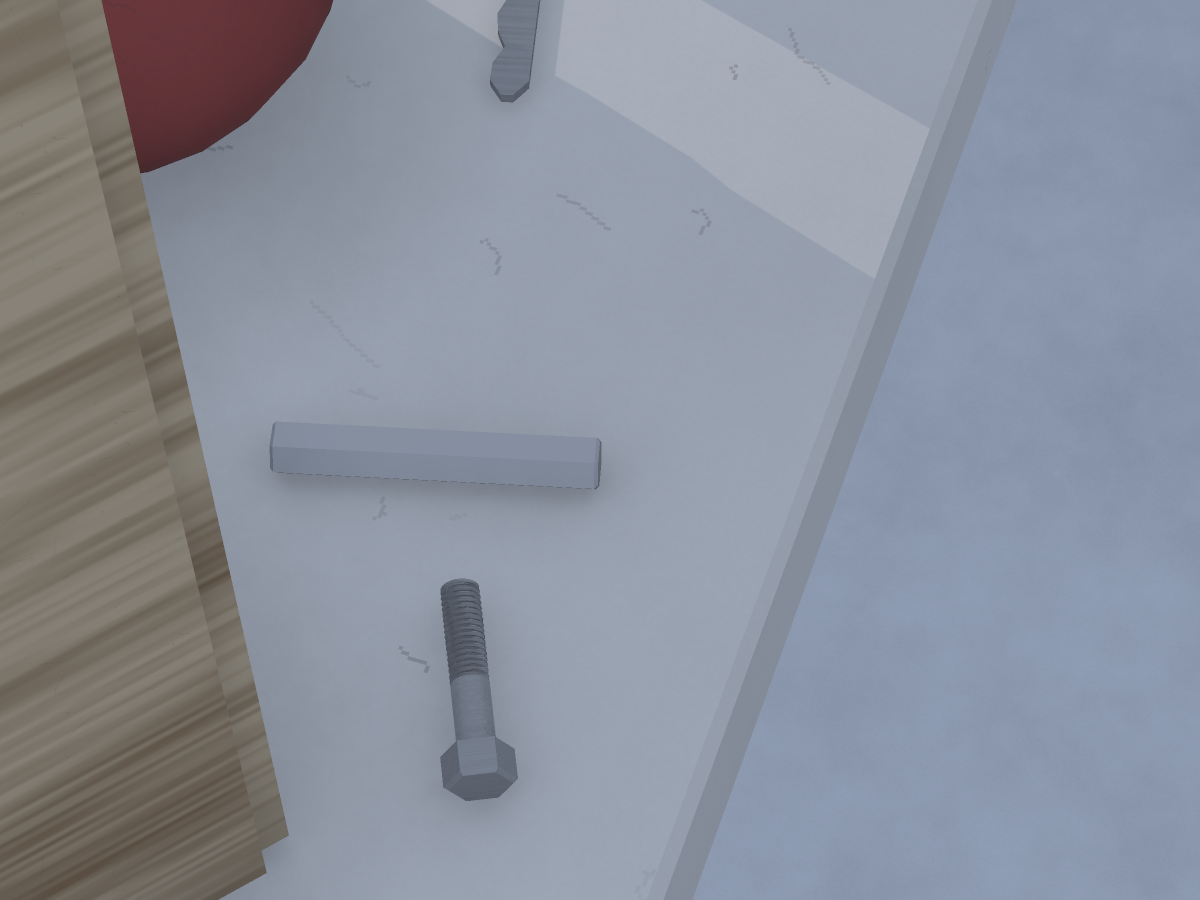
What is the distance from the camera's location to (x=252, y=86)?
0.577 m

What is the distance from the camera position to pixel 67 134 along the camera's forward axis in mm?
390

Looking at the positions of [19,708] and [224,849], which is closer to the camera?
[19,708]

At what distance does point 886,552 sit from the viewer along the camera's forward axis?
1.638 metres

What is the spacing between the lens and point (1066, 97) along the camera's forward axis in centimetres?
176.1

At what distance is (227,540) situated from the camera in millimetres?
574

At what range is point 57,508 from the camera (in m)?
0.443

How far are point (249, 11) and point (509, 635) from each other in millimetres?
100

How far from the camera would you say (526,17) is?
0.621 meters

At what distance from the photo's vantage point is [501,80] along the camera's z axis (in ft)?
2.016

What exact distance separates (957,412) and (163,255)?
1.096m

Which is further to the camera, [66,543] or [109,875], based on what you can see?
[109,875]

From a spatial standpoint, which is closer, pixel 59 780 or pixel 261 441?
pixel 59 780

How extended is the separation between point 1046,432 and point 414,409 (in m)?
1.105

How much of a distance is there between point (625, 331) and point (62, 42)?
0.221 meters

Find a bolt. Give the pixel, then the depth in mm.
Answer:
[472, 707], 549 mm

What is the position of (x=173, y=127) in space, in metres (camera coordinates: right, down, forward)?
(-0.064, -0.049, 0.573)

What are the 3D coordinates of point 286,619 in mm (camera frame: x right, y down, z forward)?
(-47, 25, 566)
